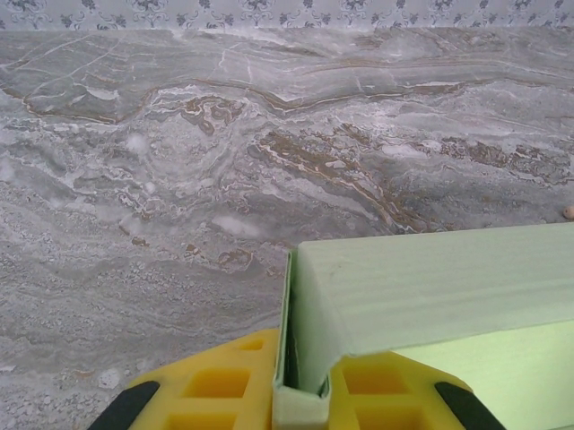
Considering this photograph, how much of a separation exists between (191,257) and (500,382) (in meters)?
0.176

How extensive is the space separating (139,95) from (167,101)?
26 millimetres

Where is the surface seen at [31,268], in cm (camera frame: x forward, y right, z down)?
(21.3, -15.9, 3.2)

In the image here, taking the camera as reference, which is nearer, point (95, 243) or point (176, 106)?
point (95, 243)

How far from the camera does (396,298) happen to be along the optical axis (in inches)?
2.49

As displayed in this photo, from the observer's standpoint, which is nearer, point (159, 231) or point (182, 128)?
point (159, 231)

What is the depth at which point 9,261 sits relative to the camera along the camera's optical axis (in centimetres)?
21.4

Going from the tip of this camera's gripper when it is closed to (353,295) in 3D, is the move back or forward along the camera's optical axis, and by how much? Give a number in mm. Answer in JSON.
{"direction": "back", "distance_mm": 29}

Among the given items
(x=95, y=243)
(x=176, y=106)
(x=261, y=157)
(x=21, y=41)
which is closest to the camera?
(x=95, y=243)

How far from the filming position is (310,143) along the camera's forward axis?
29.5 centimetres

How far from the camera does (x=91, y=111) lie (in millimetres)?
291

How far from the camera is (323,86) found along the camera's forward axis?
13.41 inches

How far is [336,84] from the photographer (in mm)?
344

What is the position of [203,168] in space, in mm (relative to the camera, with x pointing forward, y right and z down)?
(269, -67, -36)

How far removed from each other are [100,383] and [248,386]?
16.3cm

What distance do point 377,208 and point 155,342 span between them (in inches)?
6.85

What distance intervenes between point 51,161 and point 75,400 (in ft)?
0.562

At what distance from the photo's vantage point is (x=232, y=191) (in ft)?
0.854

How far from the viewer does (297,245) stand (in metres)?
0.240

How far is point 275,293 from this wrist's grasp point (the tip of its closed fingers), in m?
0.129

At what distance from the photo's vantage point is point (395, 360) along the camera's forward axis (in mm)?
70

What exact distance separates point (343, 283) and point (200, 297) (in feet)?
0.537

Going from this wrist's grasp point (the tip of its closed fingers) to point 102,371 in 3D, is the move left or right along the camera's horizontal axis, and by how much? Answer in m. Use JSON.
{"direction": "left", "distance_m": 0.102}

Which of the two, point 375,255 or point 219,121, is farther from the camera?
point 219,121

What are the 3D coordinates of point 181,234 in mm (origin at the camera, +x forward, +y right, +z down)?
(236, -74, 13)

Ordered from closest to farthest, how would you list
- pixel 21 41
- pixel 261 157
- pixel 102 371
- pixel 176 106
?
pixel 102 371, pixel 261 157, pixel 176 106, pixel 21 41

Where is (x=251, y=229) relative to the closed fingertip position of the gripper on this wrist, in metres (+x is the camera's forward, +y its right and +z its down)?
(0.150, -0.029, -0.025)
